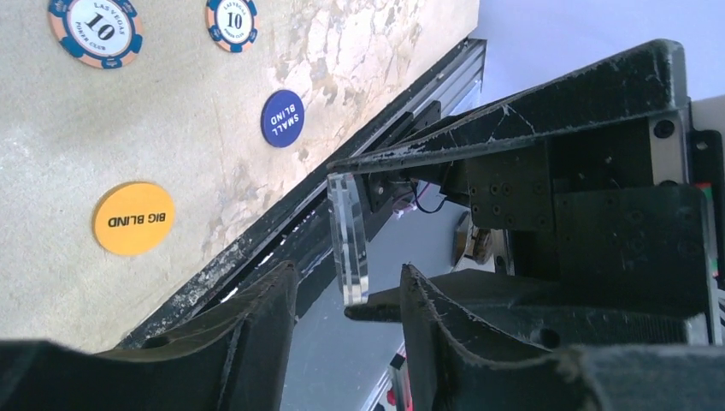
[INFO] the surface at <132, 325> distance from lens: 9.9 in.
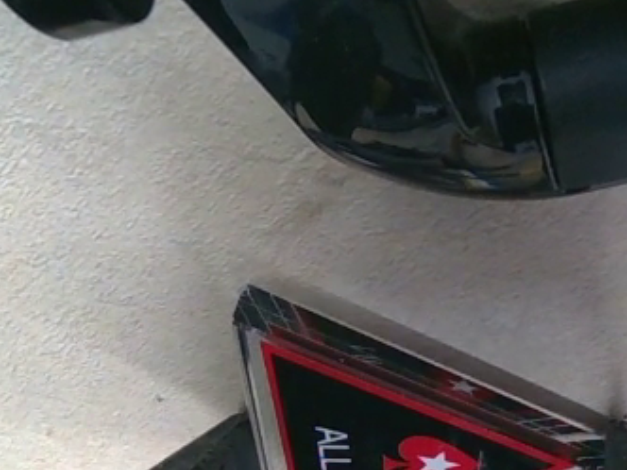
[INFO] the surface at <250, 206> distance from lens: 4.8 in.
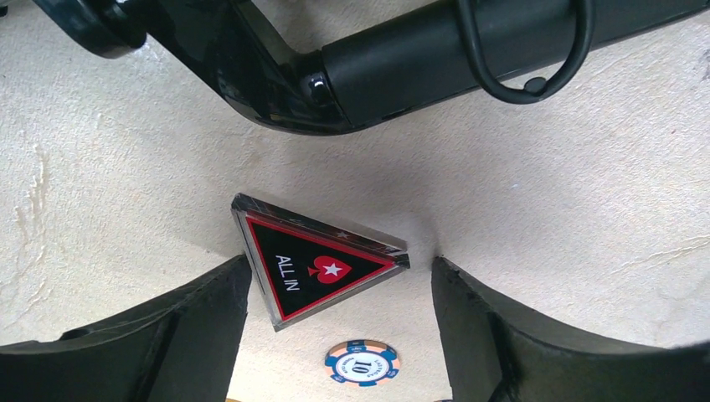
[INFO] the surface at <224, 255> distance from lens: 5.8 in.
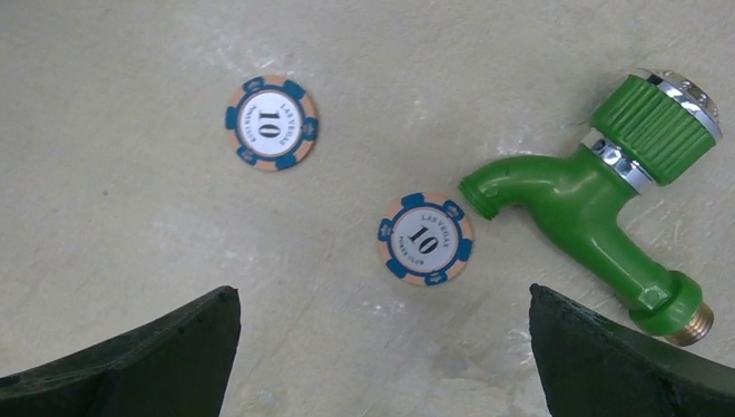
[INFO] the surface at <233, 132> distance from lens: 8.3 in.
